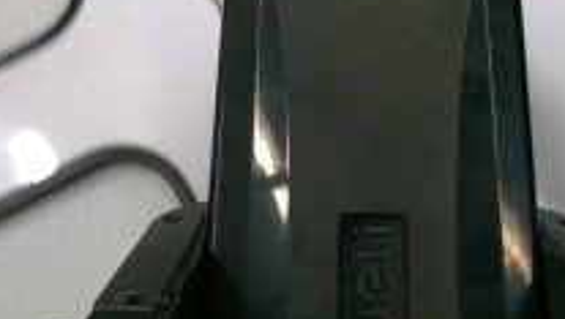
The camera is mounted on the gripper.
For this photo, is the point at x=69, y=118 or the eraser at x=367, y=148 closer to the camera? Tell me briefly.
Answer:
the eraser at x=367, y=148
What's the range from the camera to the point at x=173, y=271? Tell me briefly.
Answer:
About 0.068 meters.
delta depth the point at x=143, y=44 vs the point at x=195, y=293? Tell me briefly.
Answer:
About 0.090 meters further away.
